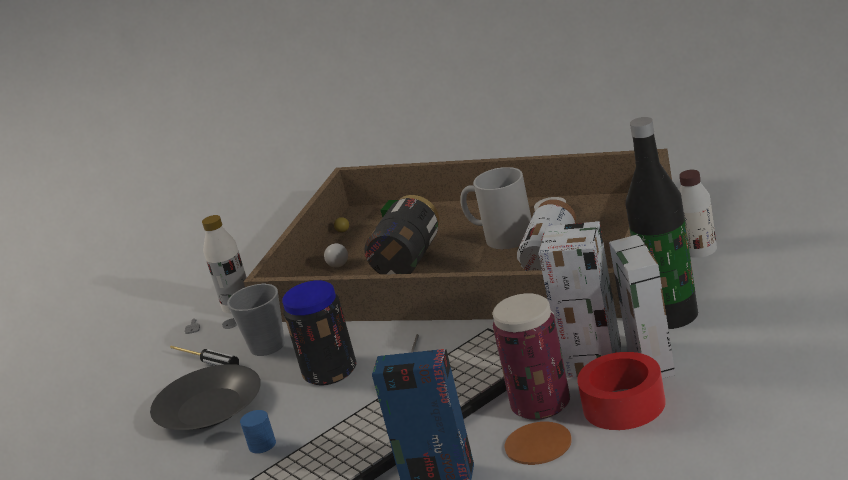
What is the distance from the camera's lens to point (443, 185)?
8.123ft

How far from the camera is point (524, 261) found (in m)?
2.144

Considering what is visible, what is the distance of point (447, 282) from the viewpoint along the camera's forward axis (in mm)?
2094

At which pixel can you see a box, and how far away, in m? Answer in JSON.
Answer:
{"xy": [423, 416], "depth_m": 1.717}

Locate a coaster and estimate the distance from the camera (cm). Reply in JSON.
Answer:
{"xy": [538, 443], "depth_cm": 179.6}

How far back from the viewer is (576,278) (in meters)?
1.843

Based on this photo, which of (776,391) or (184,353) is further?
(184,353)

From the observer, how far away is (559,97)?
9.224ft

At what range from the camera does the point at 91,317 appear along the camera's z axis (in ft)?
7.839

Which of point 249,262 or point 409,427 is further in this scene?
point 249,262

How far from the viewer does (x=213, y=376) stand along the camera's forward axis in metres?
2.099

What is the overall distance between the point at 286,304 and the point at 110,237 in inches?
31.14

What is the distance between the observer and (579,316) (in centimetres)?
187.1

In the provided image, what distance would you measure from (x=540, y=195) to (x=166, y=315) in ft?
2.169

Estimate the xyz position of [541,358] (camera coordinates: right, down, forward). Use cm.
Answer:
(14.9, 15.1, 180.3)

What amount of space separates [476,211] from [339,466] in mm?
724

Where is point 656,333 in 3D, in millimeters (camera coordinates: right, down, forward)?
(302, 121, 1840)

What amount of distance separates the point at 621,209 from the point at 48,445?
97.2 cm
